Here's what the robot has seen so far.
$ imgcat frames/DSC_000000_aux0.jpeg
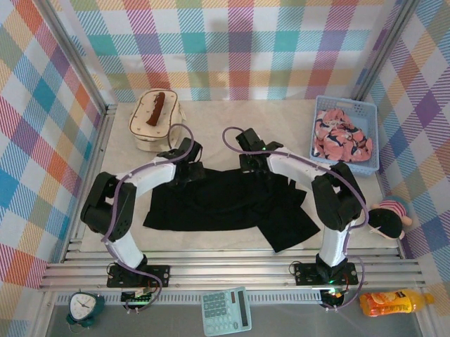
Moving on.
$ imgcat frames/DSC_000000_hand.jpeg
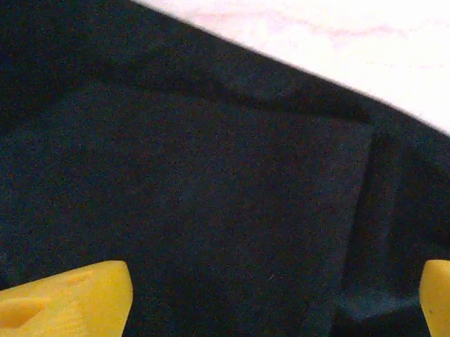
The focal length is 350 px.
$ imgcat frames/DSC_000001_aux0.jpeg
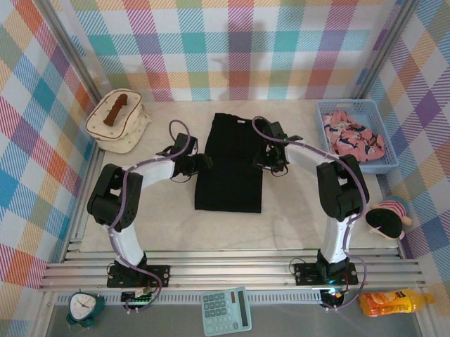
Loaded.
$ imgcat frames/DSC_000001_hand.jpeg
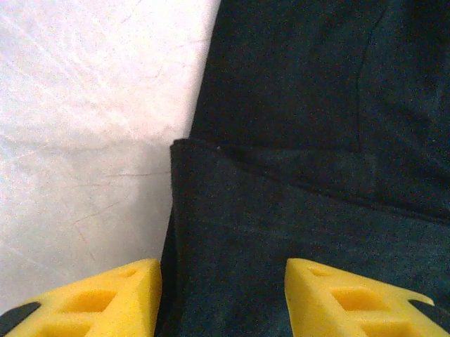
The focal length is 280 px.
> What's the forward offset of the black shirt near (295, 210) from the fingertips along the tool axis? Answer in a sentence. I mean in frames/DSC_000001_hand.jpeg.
Along where the gripper points, the separation between its tips and the black shirt near (295, 210) is 44 mm.
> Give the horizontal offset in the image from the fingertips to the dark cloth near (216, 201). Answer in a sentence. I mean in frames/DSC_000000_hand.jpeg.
With respect to the gripper tips, the lateral displacement of the dark cloth near (216, 201) is 21 mm to the left.
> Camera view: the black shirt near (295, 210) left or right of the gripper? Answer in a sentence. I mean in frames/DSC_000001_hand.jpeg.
To center on the black shirt near (295, 210), the arm must translate right.
